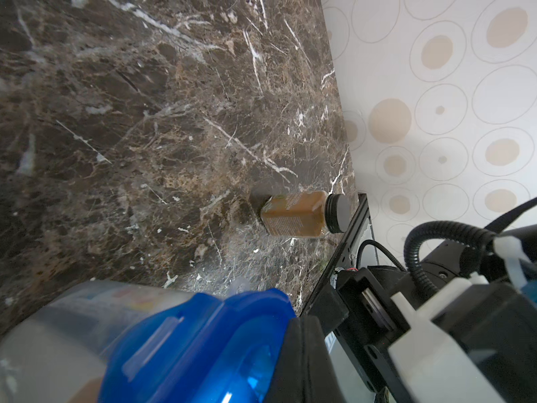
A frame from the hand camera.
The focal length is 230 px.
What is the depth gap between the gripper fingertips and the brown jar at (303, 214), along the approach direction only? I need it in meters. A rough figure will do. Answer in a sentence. Along the gripper's pointing direction, the brown jar at (303, 214) lies ahead of the fingertips by 0.16 meters.
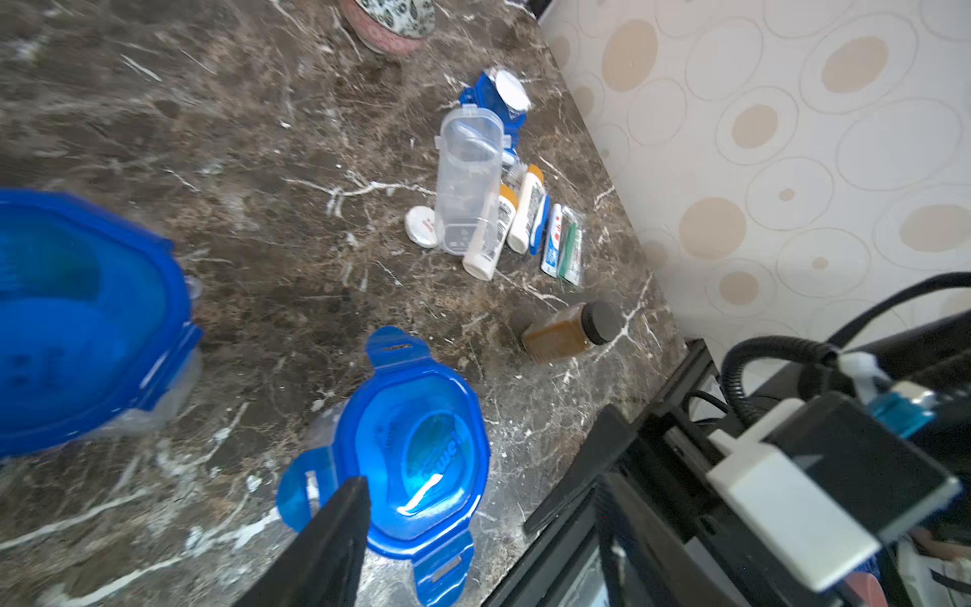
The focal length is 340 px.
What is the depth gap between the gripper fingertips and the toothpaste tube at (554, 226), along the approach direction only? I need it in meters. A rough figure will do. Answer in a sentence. Along the gripper's pointing direction, the toothpaste tube at (554, 226) lies ahead of the fingertips by 0.42 meters.
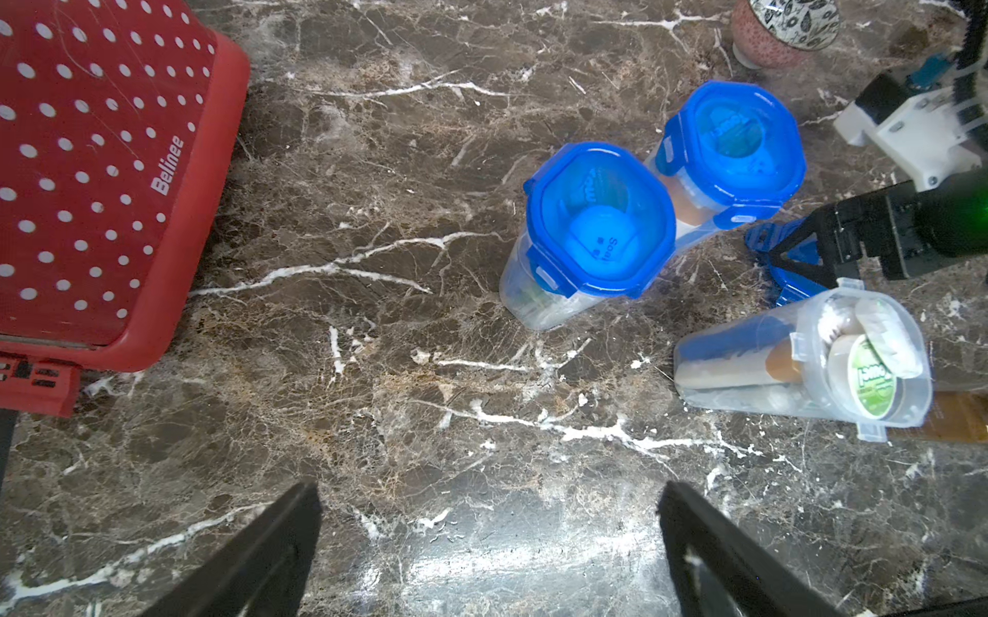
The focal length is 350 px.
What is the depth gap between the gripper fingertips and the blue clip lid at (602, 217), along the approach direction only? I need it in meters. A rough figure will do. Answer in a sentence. Along the gripper's pointing direction, the blue clip lid at (602, 217) lies ahead of the fingertips by 0.13 meters.
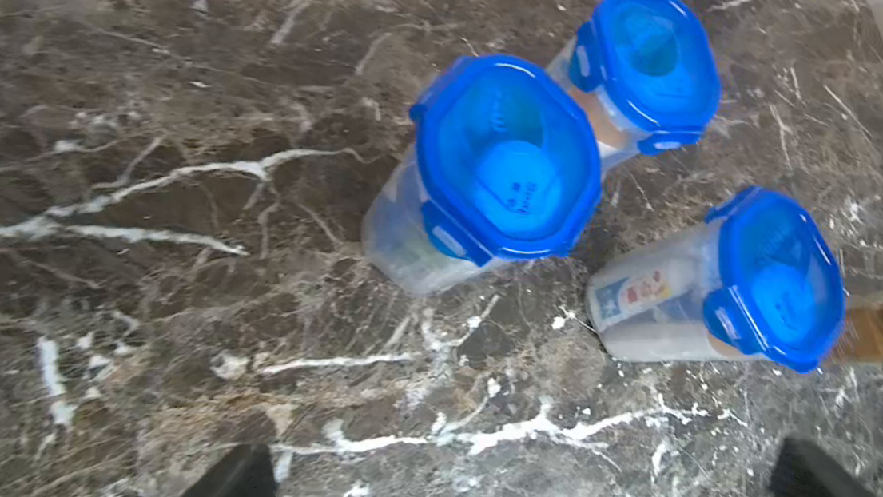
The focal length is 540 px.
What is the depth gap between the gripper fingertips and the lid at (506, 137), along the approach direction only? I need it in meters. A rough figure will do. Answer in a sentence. Along the gripper's pointing direction, the lid at (506, 137) lies ahead of the fingertips by 0.15 meters.
